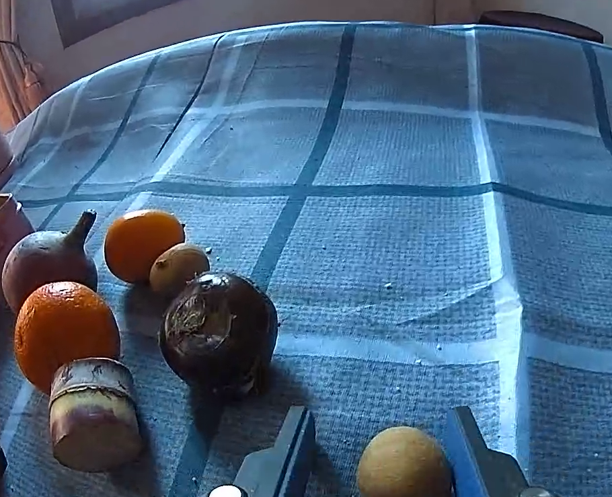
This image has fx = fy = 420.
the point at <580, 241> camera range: 16.8 cm.
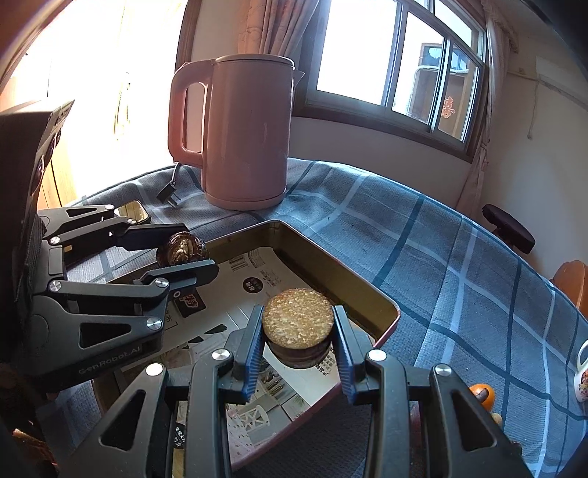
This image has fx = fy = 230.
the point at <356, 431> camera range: 11.5 cm.
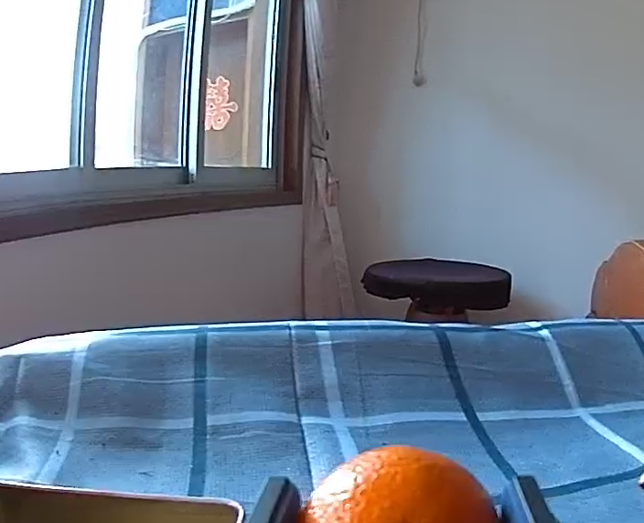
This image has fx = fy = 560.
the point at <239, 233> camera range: 209.7 cm.
